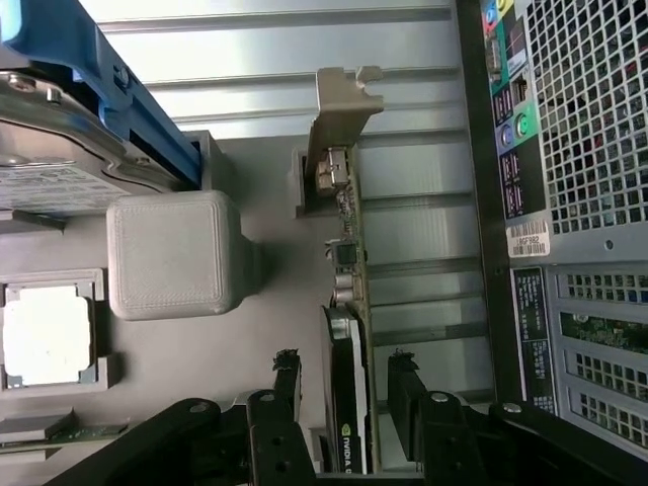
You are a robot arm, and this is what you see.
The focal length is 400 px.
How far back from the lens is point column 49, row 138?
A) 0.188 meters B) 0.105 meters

B) 0.105 meters

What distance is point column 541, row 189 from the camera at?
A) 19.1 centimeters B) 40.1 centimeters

A) 19.1 centimeters

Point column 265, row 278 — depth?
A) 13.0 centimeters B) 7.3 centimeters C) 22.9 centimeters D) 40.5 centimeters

C) 22.9 centimeters

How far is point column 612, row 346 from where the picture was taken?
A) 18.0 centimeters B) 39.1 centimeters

A) 18.0 centimeters

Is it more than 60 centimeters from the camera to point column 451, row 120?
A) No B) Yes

A) No

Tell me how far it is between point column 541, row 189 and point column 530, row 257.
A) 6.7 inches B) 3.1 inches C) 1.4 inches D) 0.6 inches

C) 1.4 inches

